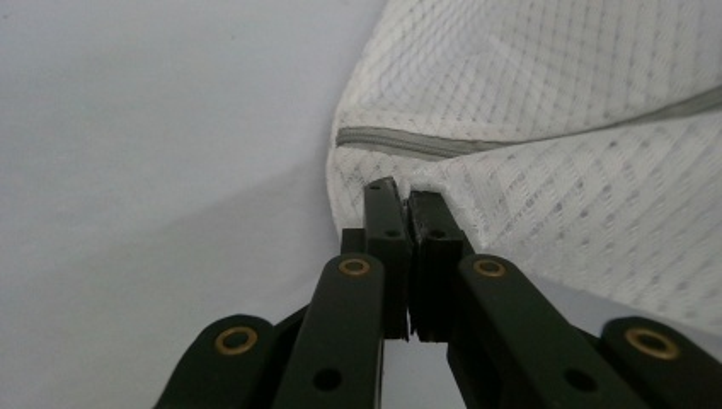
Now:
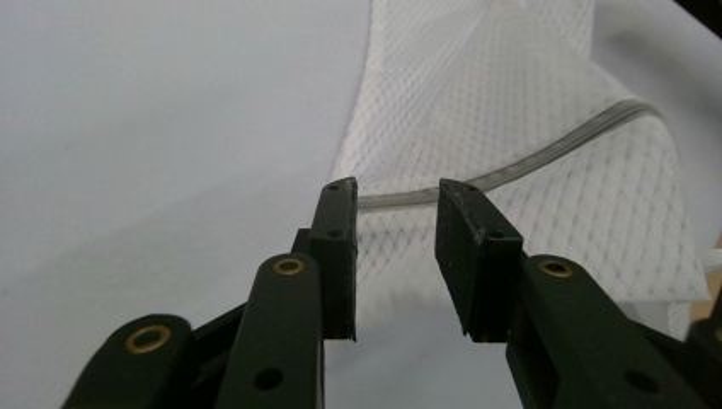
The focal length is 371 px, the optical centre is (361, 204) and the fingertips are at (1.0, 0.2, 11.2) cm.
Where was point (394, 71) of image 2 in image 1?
out of view
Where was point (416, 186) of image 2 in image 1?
[462, 133]
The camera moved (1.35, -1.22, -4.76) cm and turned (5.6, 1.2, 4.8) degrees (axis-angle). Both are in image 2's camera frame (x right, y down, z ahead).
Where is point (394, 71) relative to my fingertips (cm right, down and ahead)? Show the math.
Same point in image 1: out of view, so can't triangulate
Depth ≈ 25.8 cm
Right of the camera = (x − centre x) × depth ÷ focal length = (394 − 361) × 25.8 ÷ 371 = 2.3 cm
Down from the camera = (y − centre y) × depth ÷ focal length = (71 − 204) × 25.8 ÷ 371 = -9.2 cm
Offset = (right, down, depth) − fingertips = (2.3, -9.2, 25.8) − (1.0, 0.2, 11.2) = (1.3, -9.4, 14.6) cm
Between the fingers? no
